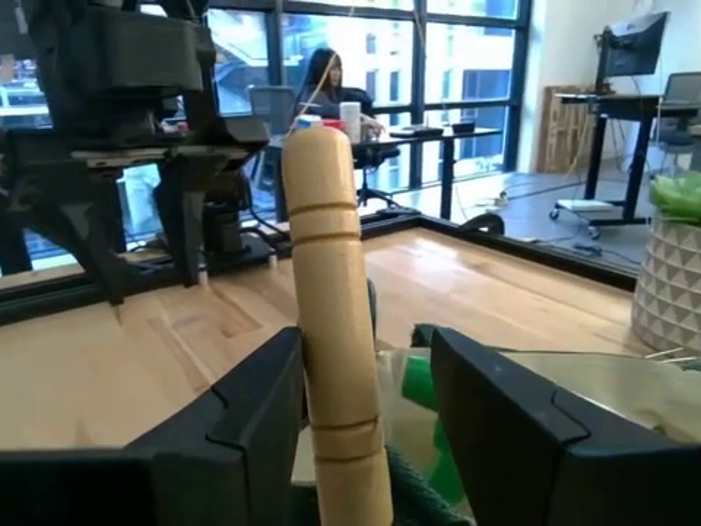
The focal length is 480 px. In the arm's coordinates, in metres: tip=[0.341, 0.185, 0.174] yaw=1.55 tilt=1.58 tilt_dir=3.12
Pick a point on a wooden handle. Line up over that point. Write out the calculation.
Wooden handle: at (352, 472)
Where the gripper would land: (374, 344)
Offset right in the picture ≈ -0.008 m
Offset up in the picture ≈ -0.016 m
Picture right, in the arm's axes = (cos(yaw), sin(yaw)) = (cos(1.55), sin(1.55)) = (0.021, 1.000)
Picture up, in the arm's axes = (-sin(yaw), cos(yaw)) = (-1.000, 0.021)
Move = offset right × picture right + offset up × picture up = -0.008 × (0.021, 1.000) + (-0.016) × (-1.000, 0.021) = (0.016, -0.008) m
Target = tip + move = (0.341, 0.185) + (0.016, -0.008) = (0.357, 0.177) m
Distance to move = √(0.016² + (-0.008)²) = 0.018 m
Lined up before the move (within 0.02 m)? 0.018 < 0.02, so yes
